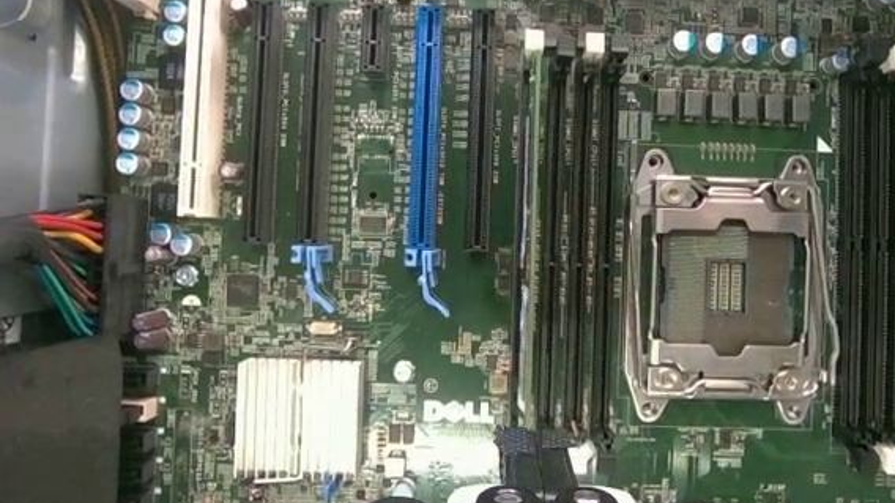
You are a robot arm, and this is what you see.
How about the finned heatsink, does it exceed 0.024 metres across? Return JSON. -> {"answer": true}
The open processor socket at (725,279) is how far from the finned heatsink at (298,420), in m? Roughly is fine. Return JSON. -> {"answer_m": 0.17}
